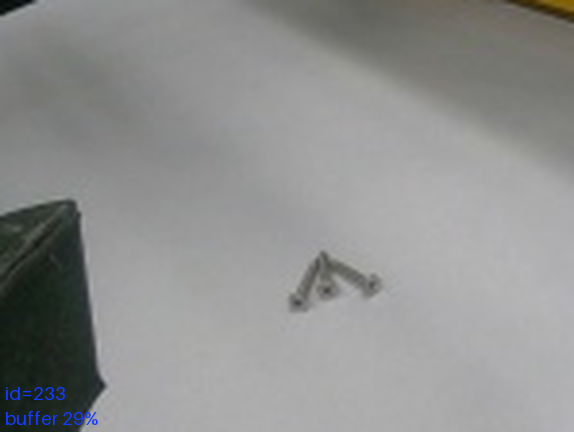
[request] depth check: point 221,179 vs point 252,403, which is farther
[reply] point 221,179
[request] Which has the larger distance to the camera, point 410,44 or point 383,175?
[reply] point 410,44
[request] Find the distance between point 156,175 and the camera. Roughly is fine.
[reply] 376 mm
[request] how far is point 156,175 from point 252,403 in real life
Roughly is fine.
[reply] 153 mm
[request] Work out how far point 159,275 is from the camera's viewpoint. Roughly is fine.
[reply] 315 mm
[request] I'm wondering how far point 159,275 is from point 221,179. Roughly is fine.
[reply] 60 mm
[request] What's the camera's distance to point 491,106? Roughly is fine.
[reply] 345 mm
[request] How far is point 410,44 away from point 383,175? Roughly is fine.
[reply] 107 mm
